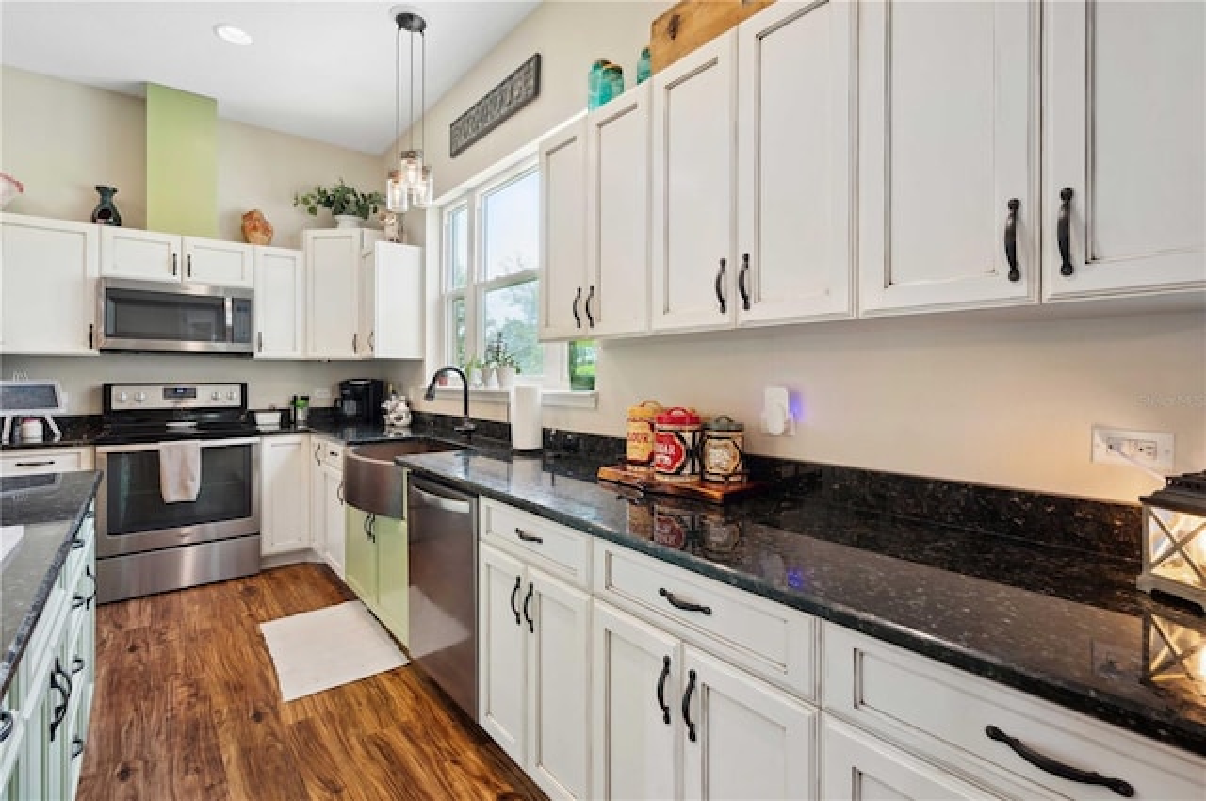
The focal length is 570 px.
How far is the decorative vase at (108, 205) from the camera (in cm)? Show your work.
Edges: (106, 185), (106, 225)
True size ≈ 23.7 cm
Size in the image = 225 - 185 = 40 px
Depth = focal length * true size / size in the image = 570 * 23.7 / 40 = 337.7 cm
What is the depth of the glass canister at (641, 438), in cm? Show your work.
Edges: (647, 400), (634, 465)
True size ≈ 22.6 cm
Size in the image = sqrt((647 - 634)^2 + (465 - 400)^2) = 66 px
Depth = focal length * true size / size in the image = 570 * 22.6 / 66 = 195.2 cm
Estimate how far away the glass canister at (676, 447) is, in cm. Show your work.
Edges: (676, 407), (676, 479)
True size ≈ 21.9 cm
Size in the image = 479 - 407 = 72 px
Depth = focal length * true size / size in the image = 570 * 21.9 / 72 = 173.4 cm
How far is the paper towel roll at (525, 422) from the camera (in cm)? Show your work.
Edges: (525, 385), (525, 451)
True size ≈ 30.4 cm
Size in the image = 451 - 385 = 66 px
Depth = focal length * true size / size in the image = 570 * 30.4 / 66 = 262.5 cm
